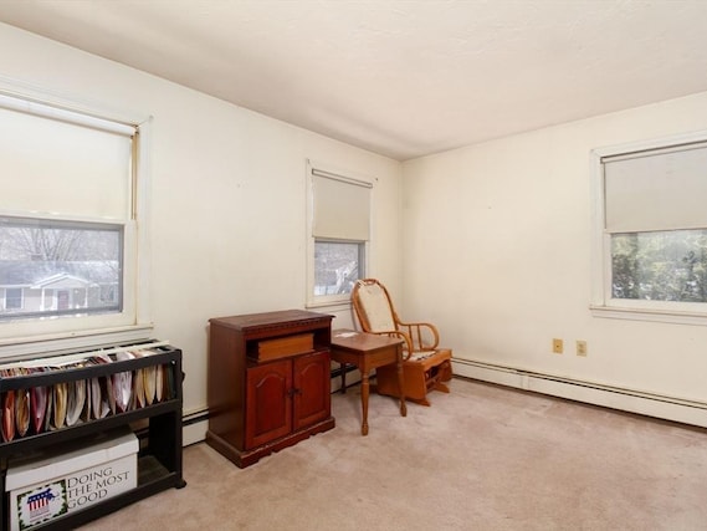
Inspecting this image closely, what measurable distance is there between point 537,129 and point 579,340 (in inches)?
73.0

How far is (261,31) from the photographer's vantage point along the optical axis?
6.17ft

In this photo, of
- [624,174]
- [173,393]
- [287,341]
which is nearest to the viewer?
[173,393]

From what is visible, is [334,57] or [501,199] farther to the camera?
[501,199]

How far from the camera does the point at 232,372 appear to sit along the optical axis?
2.24 meters

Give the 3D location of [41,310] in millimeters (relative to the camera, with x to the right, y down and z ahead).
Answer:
(-1654, 237, 1942)

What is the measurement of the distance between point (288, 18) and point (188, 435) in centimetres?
251

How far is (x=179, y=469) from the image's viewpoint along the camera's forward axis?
6.39 feet

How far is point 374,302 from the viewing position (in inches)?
143

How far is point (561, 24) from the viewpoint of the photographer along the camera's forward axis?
1.85 m

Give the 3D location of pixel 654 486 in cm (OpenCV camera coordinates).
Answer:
(158, 116, 197)

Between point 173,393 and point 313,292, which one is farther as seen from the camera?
point 313,292

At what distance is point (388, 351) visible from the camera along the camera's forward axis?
9.01ft

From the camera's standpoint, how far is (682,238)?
2.77 metres

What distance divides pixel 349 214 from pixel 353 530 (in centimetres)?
262

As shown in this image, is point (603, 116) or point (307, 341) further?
point (603, 116)

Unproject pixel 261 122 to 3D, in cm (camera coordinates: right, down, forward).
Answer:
(-72, -112, 289)

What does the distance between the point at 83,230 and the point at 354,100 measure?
1933 millimetres

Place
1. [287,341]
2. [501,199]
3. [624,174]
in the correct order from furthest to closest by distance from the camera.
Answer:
[501,199] > [624,174] > [287,341]

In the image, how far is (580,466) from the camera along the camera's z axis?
2.15 meters

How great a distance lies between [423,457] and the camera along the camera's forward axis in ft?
7.40

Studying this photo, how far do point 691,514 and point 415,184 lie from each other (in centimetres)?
330

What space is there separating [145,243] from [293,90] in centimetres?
139
